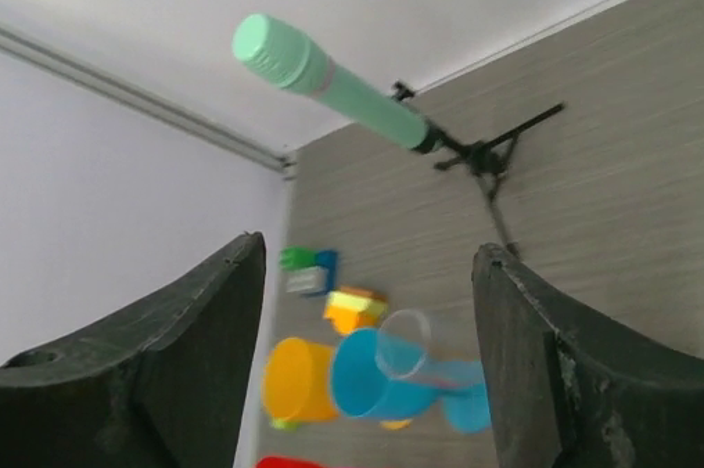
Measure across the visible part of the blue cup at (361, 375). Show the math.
Physical size ≈ 9.2 cm
Edges: (337, 351), (406, 418)
Apparent size = √((406 - 337)² + (418 - 351)²) = 96 px
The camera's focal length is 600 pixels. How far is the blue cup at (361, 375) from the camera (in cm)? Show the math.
Depth = focal length × physical size / apparent size = 600 × 9.2 / 96 = 57.5 cm
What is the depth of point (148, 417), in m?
0.076
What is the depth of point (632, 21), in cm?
66.6
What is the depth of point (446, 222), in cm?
76.4
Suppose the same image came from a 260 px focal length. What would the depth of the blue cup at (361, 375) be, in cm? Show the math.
Depth = focal length × physical size / apparent size = 260 × 9.2 / 96 = 24.9 cm
